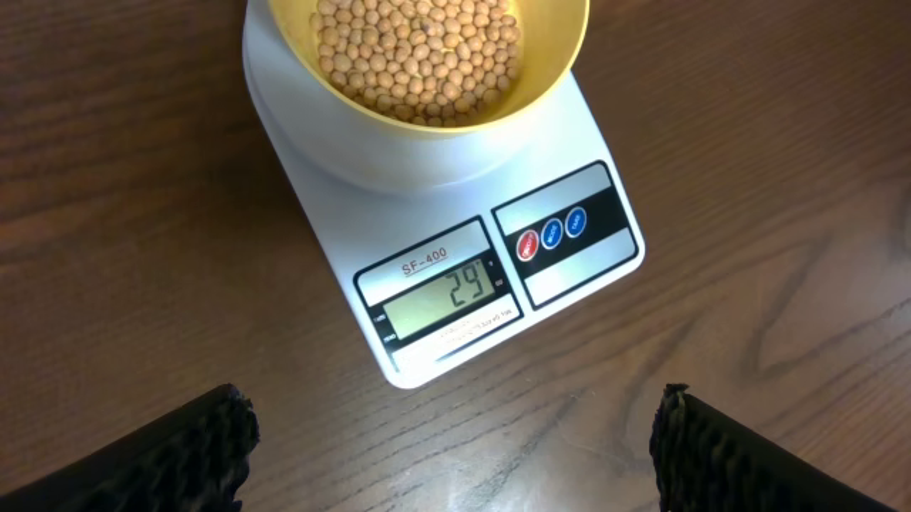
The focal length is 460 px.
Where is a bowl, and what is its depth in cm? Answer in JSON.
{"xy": [545, 44], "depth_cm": 19.7}
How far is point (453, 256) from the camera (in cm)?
22.3
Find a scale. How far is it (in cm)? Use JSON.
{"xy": [463, 256], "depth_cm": 22.5}
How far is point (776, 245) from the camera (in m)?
0.285
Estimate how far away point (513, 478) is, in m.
0.241
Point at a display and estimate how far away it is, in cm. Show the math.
Pixel: (460, 286)
Opposite edges: (390, 322), (487, 274)
Apparent span = sqrt((487 - 390)^2 + (322 - 274)^2) = 108 px
Physical span ≈ 5.2 cm
Distance from the camera = focal length * physical span / apparent span = 460 * 5.2 / 108 = 22.1 cm
